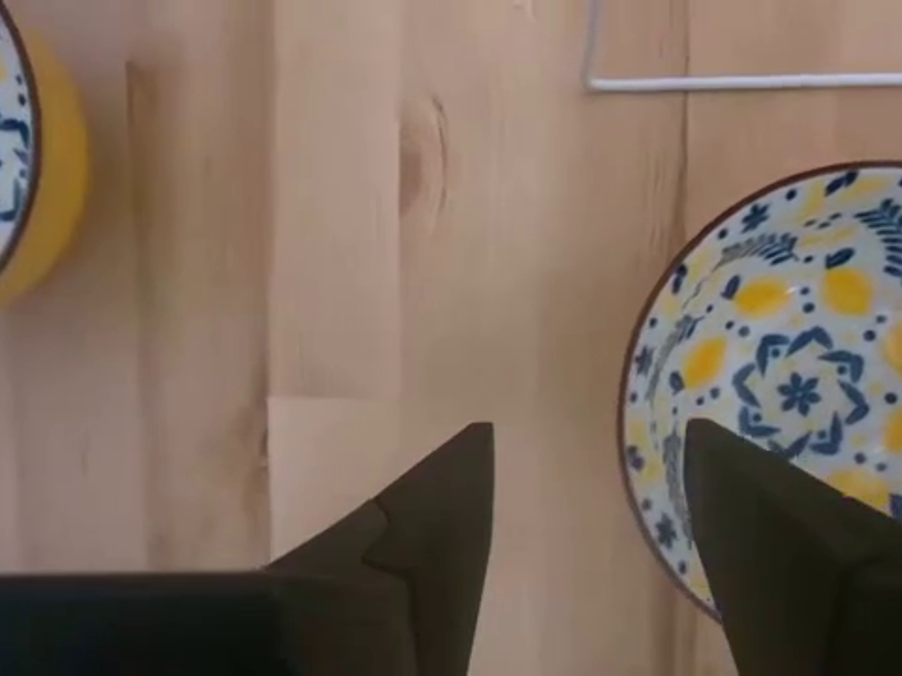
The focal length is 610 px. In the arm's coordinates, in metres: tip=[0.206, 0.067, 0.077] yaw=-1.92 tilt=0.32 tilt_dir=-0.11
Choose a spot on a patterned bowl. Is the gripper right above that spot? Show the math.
Patterned bowl: at (882, 322)
Spot straight below the gripper: (591, 386)
Offset right in the picture ≈ 0.086 m
Offset up in the picture ≈ 0.021 m
Picture right, in the arm's axes = (cos(yaw), sin(yaw)) = (cos(-1.92), sin(-1.92)) = (-0.342, -0.940)
Picture up, in the arm's axes = (-sin(yaw), cos(yaw)) = (0.940, -0.342)
Move = offset right × picture right + offset up × picture up = 0.086 × (-0.342, -0.940) + 0.021 × (0.940, -0.342) = (-0.010, -0.088) m
Target = tip + move = (0.206, 0.067) + (-0.010, -0.088) = (0.196, -0.021) m
Length of the move = √((-0.010)² + (-0.088)²) = 0.089 m
Lined up (within 0.02 m)? 0.089 ≥ 0.02, so no
